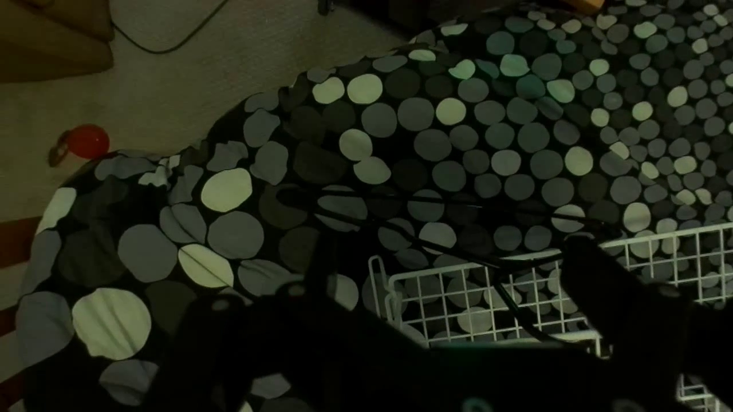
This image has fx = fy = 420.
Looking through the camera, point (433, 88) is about 63 centimeters away.
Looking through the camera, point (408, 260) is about 64 centimeters away.
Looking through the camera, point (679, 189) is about 63 centimeters away.
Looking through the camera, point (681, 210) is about 62 centimeters away.
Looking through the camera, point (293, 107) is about 69 centimeters away.
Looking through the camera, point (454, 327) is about 66 centimeters away.
